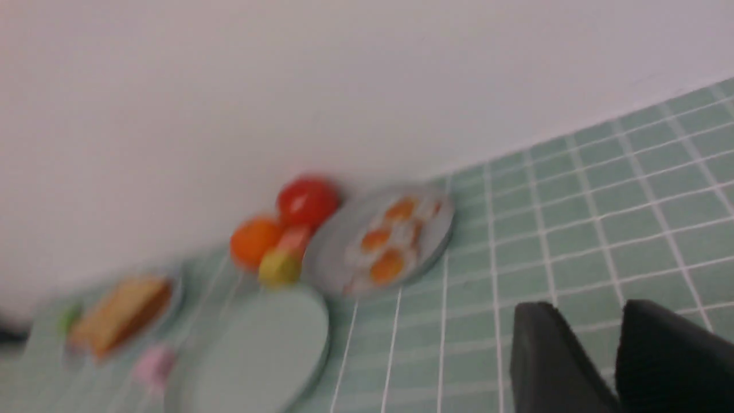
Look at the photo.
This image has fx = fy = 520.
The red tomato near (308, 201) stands 6.6 cm high.
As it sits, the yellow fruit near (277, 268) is 3.4 cm tall.
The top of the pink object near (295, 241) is 3.1 cm above the table.
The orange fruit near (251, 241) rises 5.6 cm from the table.
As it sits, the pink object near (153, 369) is 3.7 cm tall.
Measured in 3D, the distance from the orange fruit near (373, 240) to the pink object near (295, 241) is 10.3 cm.
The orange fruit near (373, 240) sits 57.8 cm from the camera.
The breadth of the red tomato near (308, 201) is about 7.6 cm.
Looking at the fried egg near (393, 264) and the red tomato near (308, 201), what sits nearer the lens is the fried egg.
